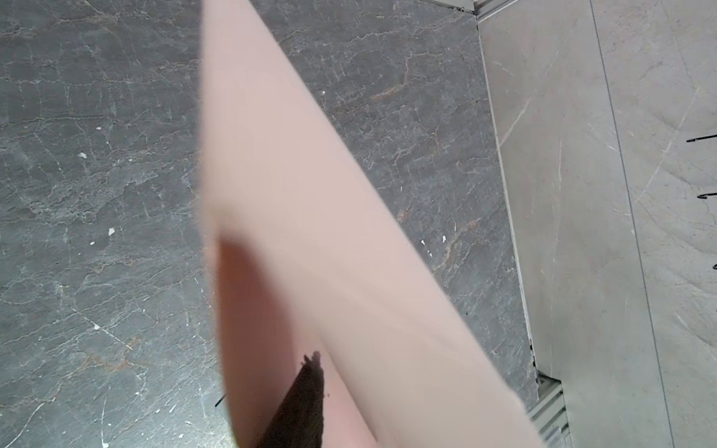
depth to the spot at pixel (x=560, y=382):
77.5 centimeters.
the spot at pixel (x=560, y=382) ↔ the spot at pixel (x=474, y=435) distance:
78.4 centimeters.
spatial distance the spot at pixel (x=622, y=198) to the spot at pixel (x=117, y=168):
72.5 centimeters.
